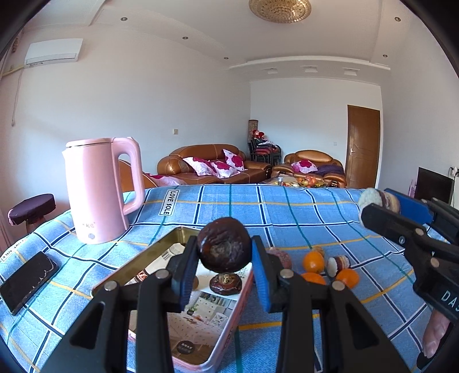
**Question:** Can you estimate how far the blue checked table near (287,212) is from the dark round fruit near (224,248)?
**Answer:** 345 millimetres

**Question:** Please work out how wide the dark round fruit is.
**Answer:** 33 millimetres

**Question:** Which lies at a shorter distance from the camera: the kettle or the pink tin?
**Answer:** the pink tin

